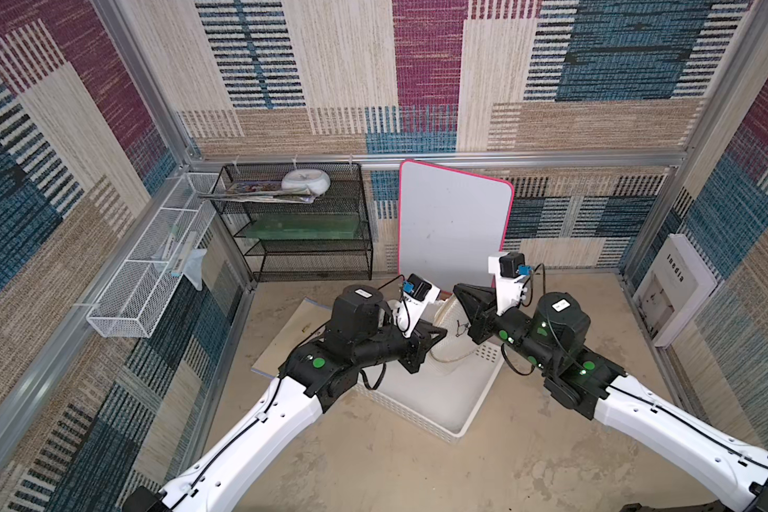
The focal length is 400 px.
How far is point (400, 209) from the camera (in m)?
1.002
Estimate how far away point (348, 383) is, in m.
0.537
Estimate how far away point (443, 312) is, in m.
0.685
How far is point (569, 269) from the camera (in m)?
1.276
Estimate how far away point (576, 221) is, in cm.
113.8
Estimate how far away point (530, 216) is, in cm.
112.2
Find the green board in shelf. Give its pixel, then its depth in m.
(263, 227), 1.005 m
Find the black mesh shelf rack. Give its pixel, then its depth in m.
(289, 225), 1.009 m
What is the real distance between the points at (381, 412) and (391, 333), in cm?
39.0
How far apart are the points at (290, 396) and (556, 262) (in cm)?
99.8
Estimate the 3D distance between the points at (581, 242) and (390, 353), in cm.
83.5
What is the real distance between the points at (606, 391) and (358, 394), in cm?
60.8
